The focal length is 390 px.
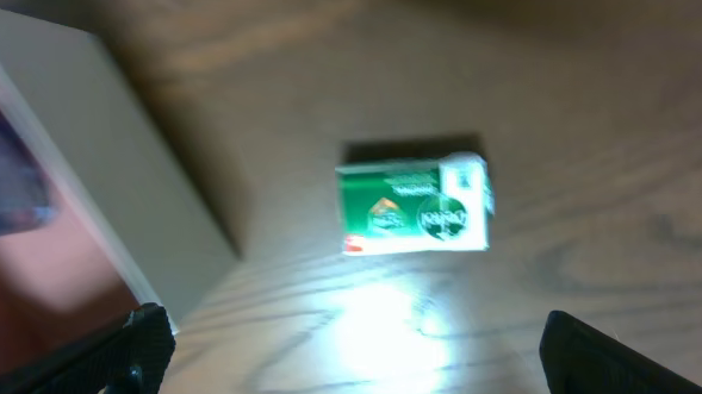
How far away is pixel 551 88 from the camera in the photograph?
22.8cm

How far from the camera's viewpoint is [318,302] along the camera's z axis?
277mm

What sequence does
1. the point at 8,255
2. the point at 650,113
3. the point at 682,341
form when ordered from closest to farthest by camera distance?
the point at 650,113
the point at 682,341
the point at 8,255

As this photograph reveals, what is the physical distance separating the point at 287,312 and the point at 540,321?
17.6cm

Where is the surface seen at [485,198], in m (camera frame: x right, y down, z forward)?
(0.079, 0.001, 0.226)

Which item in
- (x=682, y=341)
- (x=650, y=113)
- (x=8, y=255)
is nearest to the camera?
(x=650, y=113)

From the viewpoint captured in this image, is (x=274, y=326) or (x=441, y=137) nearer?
(x=441, y=137)

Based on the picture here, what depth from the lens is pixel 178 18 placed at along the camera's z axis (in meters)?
0.245

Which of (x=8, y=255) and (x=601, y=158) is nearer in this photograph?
(x=601, y=158)

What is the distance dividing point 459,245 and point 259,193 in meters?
0.135

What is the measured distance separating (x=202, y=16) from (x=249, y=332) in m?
0.222

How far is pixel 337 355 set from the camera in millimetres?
284

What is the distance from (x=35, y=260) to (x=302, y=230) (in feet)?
0.696

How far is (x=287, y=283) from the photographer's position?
27.7 centimetres

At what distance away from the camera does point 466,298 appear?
0.263m

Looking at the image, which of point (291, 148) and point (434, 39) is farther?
point (291, 148)

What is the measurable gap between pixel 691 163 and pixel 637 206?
3.8 cm

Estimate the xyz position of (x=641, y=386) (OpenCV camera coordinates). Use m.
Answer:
(0.048, 0.031, 0.063)

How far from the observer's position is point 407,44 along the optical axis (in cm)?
23.2

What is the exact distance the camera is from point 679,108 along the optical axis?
222 millimetres

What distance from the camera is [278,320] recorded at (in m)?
0.284

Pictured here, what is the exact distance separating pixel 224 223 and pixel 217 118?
2.85 inches

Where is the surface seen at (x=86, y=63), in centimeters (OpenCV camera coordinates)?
(-16.4, -8.3, 23.7)
